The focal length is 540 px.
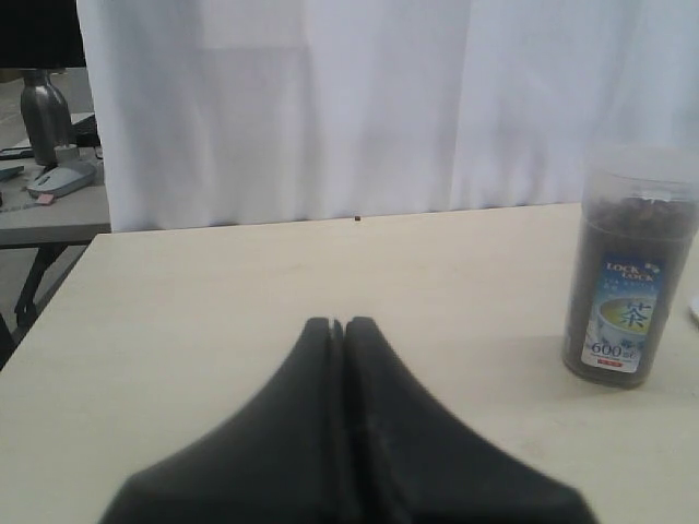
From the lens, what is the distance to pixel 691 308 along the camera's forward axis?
0.489 metres

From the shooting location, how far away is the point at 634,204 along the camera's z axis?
341 millimetres

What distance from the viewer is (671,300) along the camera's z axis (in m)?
0.373

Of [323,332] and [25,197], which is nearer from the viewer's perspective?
[323,332]

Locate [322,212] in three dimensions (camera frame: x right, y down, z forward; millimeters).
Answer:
(-31, -32, 689)

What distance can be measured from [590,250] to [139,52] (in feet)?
1.590

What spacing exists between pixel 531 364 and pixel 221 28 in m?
0.450

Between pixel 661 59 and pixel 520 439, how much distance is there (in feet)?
1.728

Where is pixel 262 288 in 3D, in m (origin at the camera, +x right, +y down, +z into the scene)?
(-0.086, 0.052, 0.549)

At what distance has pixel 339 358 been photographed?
0.332 feet

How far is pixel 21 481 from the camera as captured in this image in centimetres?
34.7

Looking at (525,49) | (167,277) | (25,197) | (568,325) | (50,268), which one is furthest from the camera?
(50,268)

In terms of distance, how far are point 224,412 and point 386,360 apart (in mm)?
332

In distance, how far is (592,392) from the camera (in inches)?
15.98

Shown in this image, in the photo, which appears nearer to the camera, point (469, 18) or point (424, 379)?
point (424, 379)

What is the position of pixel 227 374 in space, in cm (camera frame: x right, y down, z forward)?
(-9.6, 11.0, 43.3)

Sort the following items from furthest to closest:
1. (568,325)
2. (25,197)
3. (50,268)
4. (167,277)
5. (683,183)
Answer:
1. (50,268)
2. (25,197)
3. (167,277)
4. (568,325)
5. (683,183)

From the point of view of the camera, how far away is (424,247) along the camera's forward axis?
62.2cm

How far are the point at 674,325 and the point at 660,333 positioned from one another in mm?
111

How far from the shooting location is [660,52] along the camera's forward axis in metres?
0.653

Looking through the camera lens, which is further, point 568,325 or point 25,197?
point 25,197

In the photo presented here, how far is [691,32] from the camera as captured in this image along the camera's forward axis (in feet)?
2.121

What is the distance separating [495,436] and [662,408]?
0.127 metres
